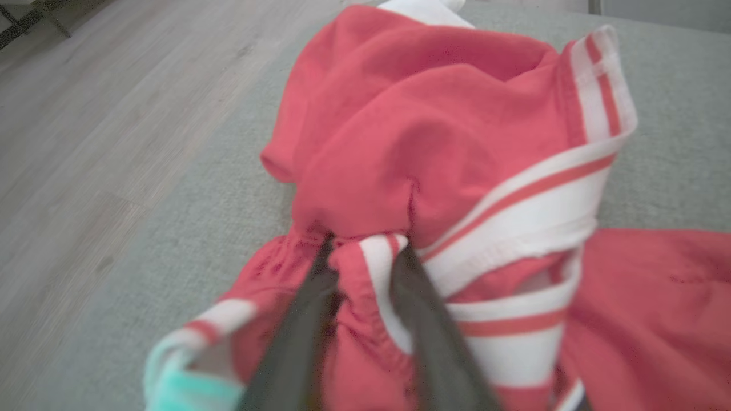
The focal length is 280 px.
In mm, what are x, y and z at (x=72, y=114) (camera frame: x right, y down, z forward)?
(-850, -299, 763)

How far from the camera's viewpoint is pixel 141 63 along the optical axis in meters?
0.848

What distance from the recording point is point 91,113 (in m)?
0.757

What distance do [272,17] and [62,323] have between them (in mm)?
997

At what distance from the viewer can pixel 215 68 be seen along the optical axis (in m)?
0.808

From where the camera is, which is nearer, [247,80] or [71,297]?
[71,297]

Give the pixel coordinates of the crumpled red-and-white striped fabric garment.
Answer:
(434, 131)

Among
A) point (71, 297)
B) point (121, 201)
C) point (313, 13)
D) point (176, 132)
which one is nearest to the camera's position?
point (71, 297)

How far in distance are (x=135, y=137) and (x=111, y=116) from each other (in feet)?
0.471

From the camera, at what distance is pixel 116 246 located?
0.558 m

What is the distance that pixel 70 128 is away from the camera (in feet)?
2.411

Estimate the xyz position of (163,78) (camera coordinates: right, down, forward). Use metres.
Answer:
(-0.600, -0.413, 0.803)

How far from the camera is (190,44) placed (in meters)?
0.875

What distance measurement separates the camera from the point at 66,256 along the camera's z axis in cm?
55.4

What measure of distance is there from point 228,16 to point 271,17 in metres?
0.165

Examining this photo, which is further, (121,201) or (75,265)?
(121,201)

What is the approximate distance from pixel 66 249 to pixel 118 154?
25.5 centimetres

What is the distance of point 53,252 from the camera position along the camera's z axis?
55.9 cm
